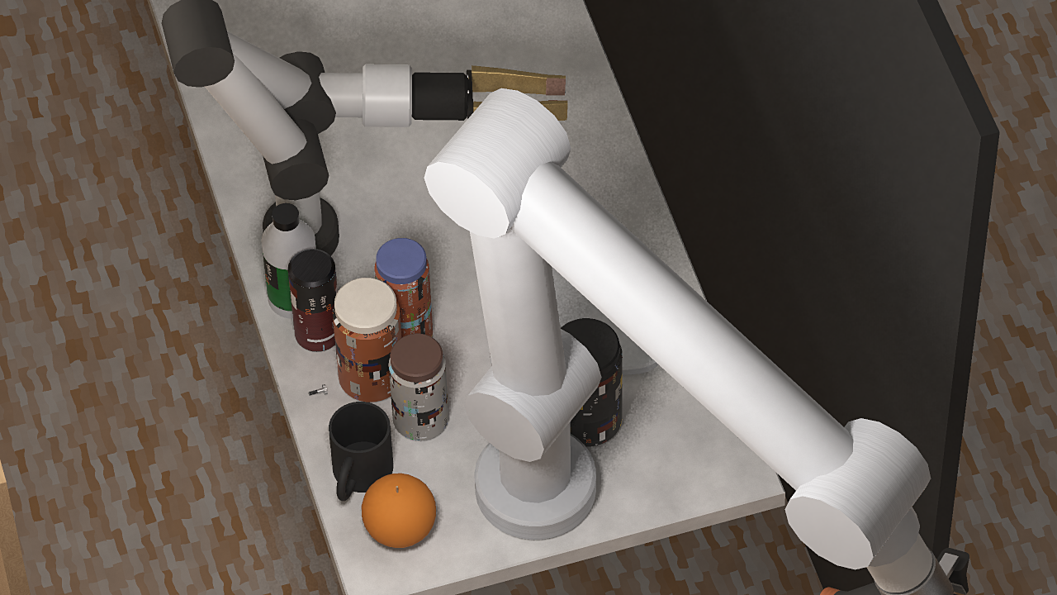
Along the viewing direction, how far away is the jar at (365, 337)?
~4.63 m
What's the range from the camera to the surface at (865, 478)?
~4.16 m
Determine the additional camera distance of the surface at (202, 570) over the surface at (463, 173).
~1.35 m
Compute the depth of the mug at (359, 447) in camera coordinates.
~4.70 m
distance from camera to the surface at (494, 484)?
~4.63 m
